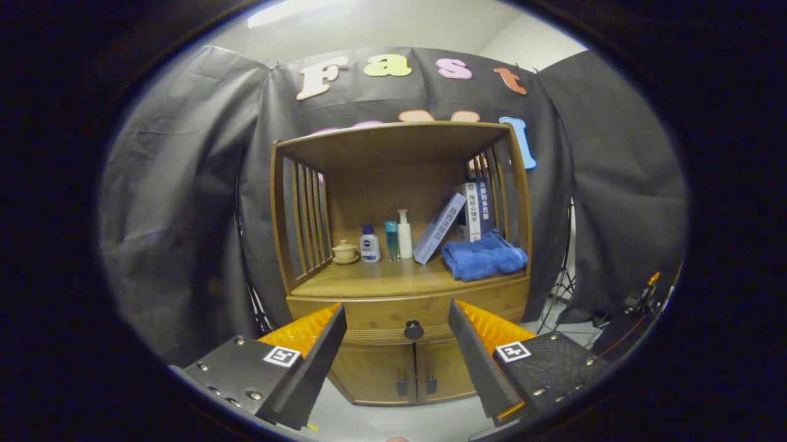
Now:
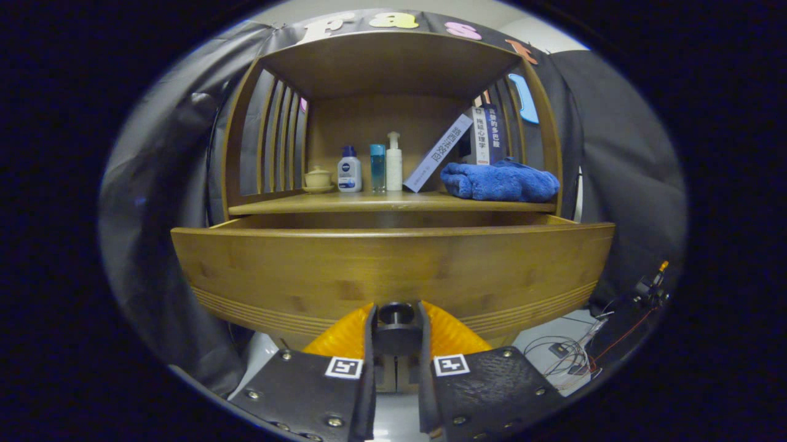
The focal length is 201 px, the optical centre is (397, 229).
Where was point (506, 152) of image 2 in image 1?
[493, 222]
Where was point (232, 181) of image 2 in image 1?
[287, 268]
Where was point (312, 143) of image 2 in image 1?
[333, 216]
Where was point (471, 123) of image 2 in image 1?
[464, 200]
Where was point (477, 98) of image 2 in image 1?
[471, 162]
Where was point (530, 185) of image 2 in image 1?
[503, 266]
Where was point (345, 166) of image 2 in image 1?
[366, 242]
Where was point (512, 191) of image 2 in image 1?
[489, 273]
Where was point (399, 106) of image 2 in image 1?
[404, 178]
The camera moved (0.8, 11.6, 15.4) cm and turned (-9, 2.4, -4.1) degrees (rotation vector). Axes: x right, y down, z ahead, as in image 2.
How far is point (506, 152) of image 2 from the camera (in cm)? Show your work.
In image 1: (493, 222)
Lens distortion: too large to triangulate
Estimated depth ≈ 39.0 cm
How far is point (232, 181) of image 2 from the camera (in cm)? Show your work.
In image 1: (287, 268)
Lens distortion: too large to triangulate
Estimated depth ≈ 24.2 cm
